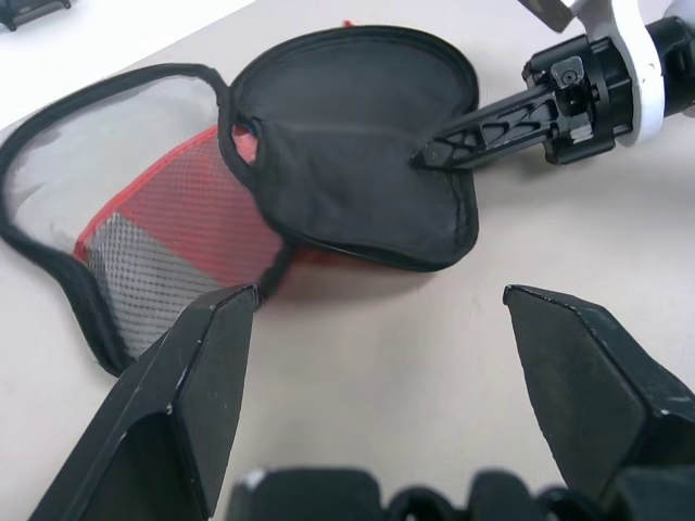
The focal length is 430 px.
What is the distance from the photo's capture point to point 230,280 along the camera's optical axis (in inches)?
7.60

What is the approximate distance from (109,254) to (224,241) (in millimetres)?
56

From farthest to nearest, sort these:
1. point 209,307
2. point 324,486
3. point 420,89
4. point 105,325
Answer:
point 420,89 → point 105,325 → point 209,307 → point 324,486

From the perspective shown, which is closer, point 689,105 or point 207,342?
point 207,342

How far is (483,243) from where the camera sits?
0.734 feet

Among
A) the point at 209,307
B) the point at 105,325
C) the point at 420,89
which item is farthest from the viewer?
the point at 420,89

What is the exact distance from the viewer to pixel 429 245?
7.95 inches

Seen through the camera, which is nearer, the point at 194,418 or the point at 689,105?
the point at 194,418

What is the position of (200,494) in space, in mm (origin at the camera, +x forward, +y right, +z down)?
(67, -23, 37)

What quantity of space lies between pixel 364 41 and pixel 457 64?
0.215 ft

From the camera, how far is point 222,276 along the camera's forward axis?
7.63 inches

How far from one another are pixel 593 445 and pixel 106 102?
0.305m

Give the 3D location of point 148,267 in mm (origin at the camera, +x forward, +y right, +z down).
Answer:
(197, -92, 2)

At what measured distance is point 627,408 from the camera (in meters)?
0.063

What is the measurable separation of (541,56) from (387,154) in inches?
3.42

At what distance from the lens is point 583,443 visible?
0.072 metres

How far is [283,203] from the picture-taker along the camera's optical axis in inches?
7.51

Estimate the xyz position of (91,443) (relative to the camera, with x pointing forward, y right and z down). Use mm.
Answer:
(56, -34, 24)

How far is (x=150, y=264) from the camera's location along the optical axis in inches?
7.76

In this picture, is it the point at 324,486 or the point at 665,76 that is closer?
the point at 324,486

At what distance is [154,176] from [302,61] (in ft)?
0.443

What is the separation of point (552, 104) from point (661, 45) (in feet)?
0.159

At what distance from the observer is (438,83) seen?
0.875 feet
